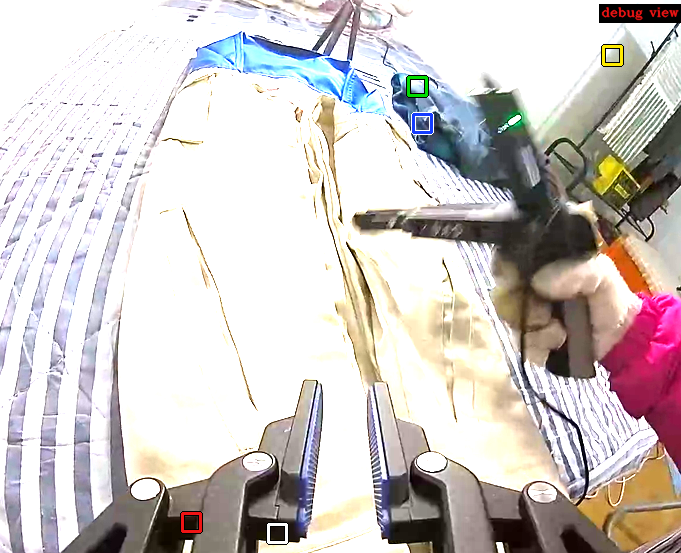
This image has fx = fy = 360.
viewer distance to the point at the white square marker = 0.063 m
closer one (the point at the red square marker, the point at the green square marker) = the point at the red square marker
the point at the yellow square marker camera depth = 1.538 m
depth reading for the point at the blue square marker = 0.540 m
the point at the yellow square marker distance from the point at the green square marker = 2.189 m
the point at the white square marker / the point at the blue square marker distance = 0.581 m
